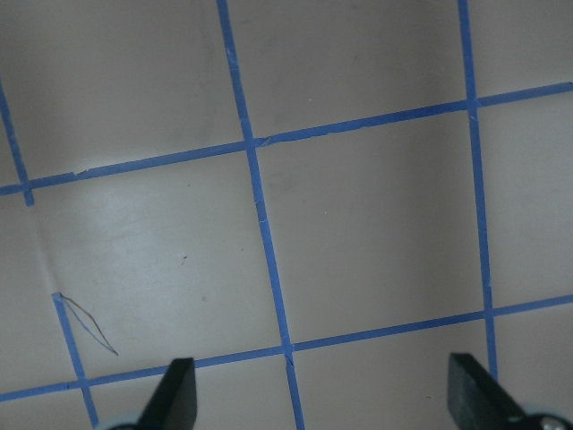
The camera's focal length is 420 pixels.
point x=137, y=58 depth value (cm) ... 42.4
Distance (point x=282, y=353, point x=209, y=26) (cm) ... 36.7
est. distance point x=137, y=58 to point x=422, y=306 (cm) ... 41.1
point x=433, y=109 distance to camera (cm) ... 43.9
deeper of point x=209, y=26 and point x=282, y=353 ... point x=282, y=353
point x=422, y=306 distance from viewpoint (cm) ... 48.2
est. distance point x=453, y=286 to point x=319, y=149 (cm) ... 22.1
